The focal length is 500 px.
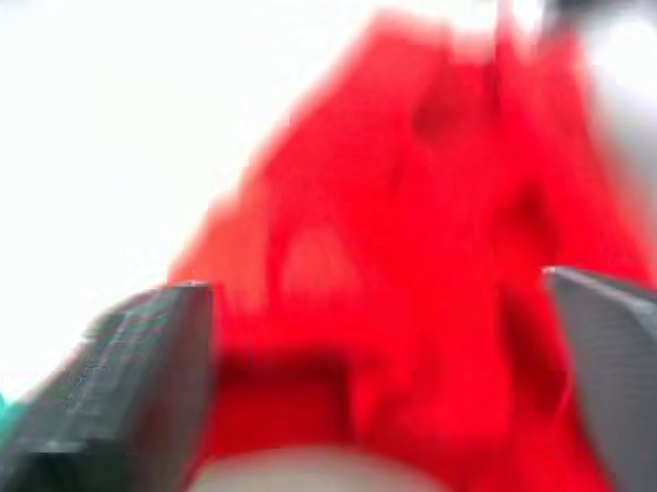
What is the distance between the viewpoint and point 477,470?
0.123 meters

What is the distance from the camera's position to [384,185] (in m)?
0.206

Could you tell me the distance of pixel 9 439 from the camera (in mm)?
54

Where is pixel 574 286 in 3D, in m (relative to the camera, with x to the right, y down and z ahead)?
(0.045, 0.007, 0.090)

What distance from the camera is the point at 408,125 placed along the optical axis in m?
0.242

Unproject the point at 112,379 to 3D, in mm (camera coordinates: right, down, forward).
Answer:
(-26, 16, 61)

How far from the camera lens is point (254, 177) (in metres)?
0.206

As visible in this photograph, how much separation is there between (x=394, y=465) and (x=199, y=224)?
3.98 inches

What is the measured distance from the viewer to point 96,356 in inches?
2.54

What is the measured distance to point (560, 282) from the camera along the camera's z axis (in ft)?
0.314

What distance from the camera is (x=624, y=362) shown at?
0.071 m

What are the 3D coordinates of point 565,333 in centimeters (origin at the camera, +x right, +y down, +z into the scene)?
(4.4, 1.6, 9.3)

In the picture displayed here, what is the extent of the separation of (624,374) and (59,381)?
7.7cm

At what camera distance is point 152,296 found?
3.19 inches
